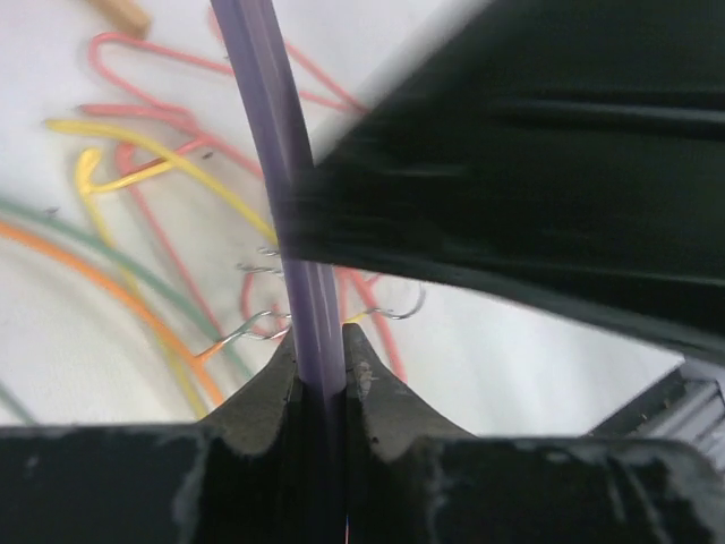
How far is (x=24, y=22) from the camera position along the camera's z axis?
30.9 cm

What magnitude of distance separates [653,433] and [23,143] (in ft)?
2.198

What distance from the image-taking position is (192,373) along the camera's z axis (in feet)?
1.072

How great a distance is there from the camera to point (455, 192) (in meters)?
0.062

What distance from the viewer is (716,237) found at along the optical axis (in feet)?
0.178

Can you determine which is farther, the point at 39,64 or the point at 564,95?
the point at 39,64

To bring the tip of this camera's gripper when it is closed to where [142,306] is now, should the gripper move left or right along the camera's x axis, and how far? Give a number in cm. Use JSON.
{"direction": "left", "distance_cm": 13.0}

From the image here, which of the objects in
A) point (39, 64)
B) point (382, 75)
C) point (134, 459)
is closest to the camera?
point (134, 459)

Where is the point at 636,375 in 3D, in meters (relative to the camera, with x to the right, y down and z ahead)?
(0.314, 0.119, 0.579)

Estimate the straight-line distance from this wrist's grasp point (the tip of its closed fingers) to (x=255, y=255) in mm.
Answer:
229

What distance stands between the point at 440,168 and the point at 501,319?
1.463 ft

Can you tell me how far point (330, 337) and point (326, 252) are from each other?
0.027 m

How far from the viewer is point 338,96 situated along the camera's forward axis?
1.418 feet

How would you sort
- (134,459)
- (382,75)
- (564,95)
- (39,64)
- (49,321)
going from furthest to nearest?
(382,75)
(39,64)
(49,321)
(564,95)
(134,459)

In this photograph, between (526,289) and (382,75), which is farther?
(382,75)

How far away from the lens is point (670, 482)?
34 mm

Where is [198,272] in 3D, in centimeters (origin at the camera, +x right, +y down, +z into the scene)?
(-11.6, 0.0, 34.1)

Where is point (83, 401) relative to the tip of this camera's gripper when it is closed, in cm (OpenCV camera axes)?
(-16.1, 6.1, 14.0)

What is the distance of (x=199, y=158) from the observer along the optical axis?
35.4cm

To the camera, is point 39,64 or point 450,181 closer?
point 450,181

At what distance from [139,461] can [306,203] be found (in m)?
0.044

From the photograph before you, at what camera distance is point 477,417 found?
448mm

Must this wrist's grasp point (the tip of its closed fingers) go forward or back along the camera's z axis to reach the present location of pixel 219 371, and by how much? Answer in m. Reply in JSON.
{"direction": "forward", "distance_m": 0.187}

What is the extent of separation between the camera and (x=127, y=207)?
323 millimetres

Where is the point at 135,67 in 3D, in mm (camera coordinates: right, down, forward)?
(-164, -148, 342)

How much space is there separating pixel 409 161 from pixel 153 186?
12.41 inches

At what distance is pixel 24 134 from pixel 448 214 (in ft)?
1.104
